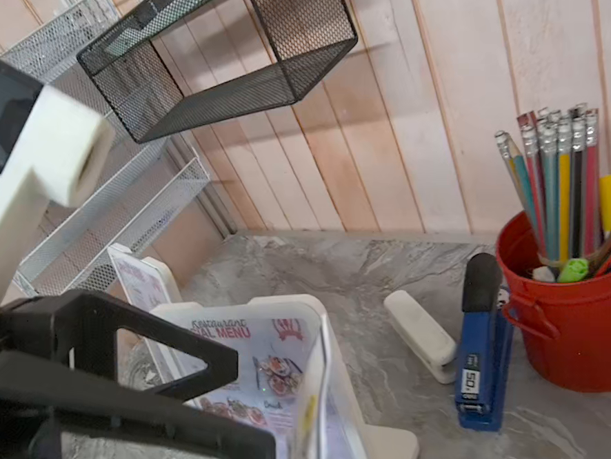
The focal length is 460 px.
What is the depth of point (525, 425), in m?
0.38
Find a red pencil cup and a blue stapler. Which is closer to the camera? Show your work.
Red pencil cup: pixel (587, 322), depth ≈ 32.9 cm
Blue stapler: pixel (485, 328), depth ≈ 40.7 cm
Compare the depths: 32.9 < 40.7
Closer: red pencil cup
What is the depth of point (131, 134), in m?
0.67
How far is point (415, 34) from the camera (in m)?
0.48
